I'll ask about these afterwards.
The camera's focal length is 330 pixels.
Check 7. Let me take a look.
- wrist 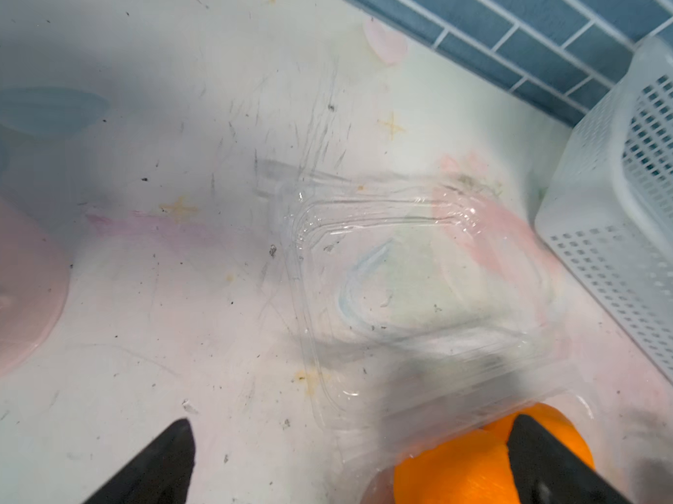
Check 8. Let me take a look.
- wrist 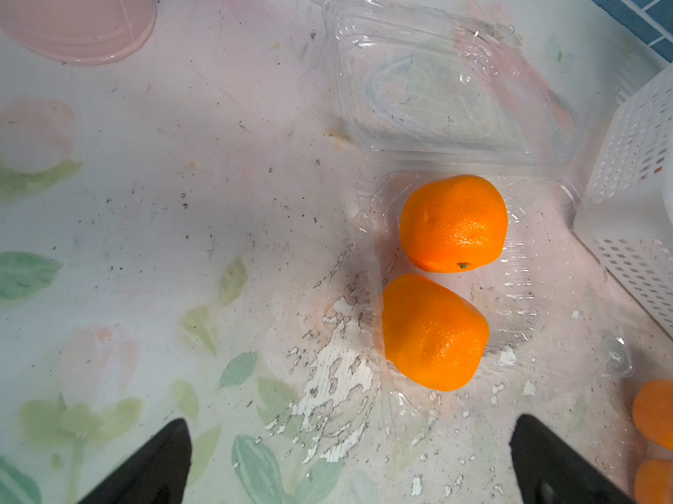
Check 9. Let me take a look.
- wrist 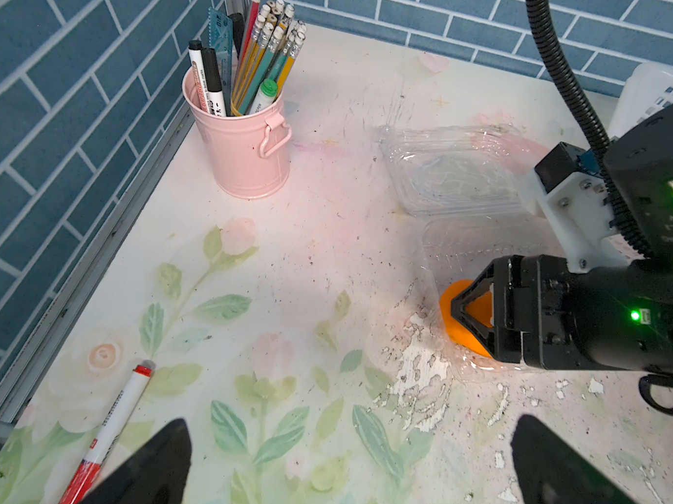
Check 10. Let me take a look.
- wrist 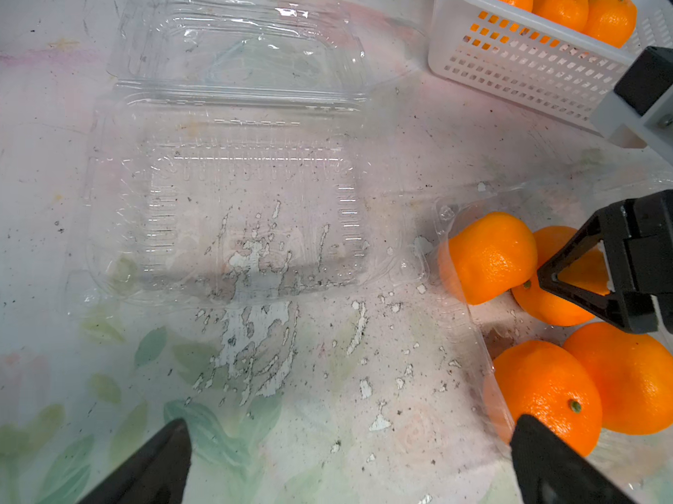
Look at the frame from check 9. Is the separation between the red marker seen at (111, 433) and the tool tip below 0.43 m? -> yes
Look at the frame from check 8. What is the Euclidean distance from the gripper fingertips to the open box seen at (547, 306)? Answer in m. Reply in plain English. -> Looks like 0.294 m.
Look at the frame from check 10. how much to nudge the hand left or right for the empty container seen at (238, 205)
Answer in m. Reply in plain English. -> 0.094 m left, more or less.
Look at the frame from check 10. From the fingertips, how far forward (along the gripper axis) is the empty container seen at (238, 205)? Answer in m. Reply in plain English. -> Approximately 0.191 m.
